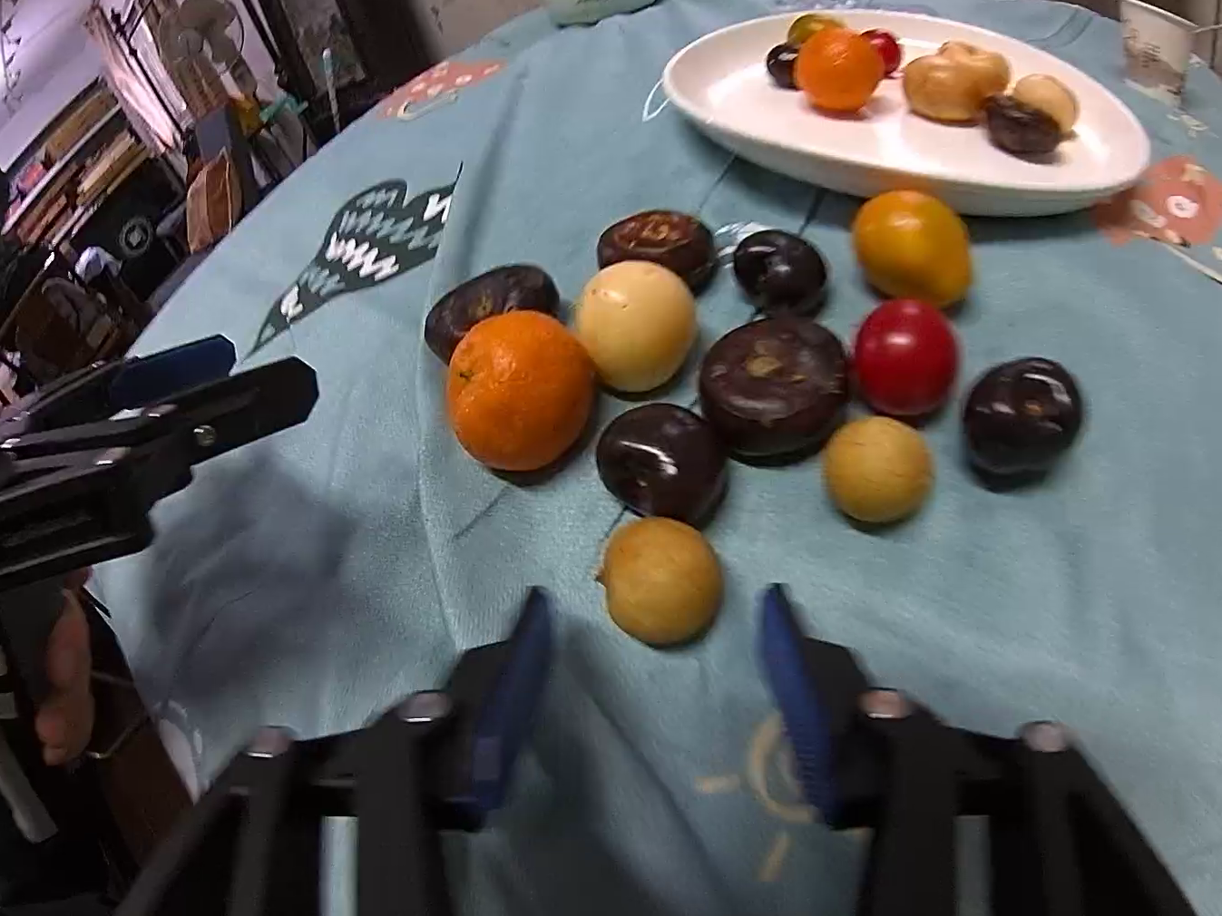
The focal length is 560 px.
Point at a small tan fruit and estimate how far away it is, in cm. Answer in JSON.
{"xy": [661, 580], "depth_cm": 11.3}
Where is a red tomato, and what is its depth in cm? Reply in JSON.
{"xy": [904, 356], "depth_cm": 13.0}
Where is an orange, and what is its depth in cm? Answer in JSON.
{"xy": [838, 71], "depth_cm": 20.8}
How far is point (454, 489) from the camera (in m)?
0.159
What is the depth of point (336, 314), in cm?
23.7
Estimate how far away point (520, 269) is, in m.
0.182
